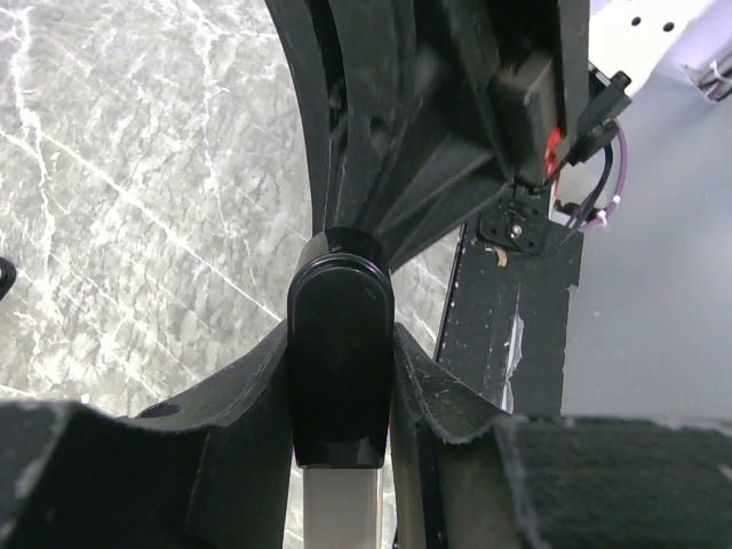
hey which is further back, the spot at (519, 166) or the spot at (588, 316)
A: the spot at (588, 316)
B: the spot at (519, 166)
A
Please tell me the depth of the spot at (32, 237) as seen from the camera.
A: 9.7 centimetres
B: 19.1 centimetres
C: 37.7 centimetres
C
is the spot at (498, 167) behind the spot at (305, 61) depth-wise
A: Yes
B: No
A
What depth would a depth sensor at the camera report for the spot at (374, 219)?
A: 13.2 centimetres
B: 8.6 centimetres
A
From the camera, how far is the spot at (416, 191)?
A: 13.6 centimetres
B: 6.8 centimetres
A
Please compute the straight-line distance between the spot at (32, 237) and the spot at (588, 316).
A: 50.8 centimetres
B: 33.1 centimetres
A
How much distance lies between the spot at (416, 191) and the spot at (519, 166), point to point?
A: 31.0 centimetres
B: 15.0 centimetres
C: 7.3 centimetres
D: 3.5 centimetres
D
